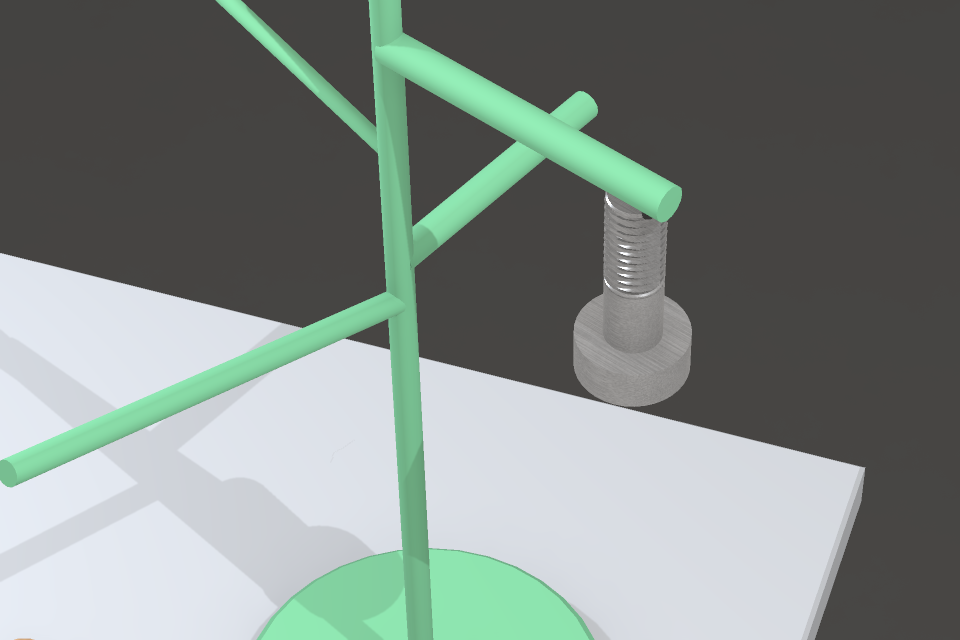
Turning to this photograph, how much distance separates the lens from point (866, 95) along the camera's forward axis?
251.9cm

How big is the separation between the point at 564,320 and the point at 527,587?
1.131 m

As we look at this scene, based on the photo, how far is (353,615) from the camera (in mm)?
1214

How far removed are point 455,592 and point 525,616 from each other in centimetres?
3.2

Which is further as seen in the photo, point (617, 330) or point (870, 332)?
point (870, 332)

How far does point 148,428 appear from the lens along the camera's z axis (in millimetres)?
1308

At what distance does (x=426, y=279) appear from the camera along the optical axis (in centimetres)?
238.0

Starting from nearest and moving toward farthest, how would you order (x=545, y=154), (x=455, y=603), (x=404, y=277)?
(x=545, y=154), (x=404, y=277), (x=455, y=603)

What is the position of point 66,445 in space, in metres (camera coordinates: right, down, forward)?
(-0.127, 0.038, 0.897)

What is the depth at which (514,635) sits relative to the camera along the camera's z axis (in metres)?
1.206

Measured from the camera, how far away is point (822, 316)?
2344mm

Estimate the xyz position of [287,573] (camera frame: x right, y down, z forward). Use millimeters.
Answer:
(-82, 108, 1251)

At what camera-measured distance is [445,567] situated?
4.036 feet

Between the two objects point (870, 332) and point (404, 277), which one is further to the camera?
point (870, 332)

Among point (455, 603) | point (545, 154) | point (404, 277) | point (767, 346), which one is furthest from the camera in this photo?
point (767, 346)

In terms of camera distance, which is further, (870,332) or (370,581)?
(870,332)

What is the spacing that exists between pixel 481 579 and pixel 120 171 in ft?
4.280

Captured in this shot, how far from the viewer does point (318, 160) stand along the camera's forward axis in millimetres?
2477

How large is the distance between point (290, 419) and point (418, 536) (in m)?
0.214

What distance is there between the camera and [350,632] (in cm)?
120.8

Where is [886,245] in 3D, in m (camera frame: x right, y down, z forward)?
(0.332, -0.061, 2.397)

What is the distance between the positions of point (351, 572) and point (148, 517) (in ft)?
0.335

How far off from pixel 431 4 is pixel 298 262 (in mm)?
334
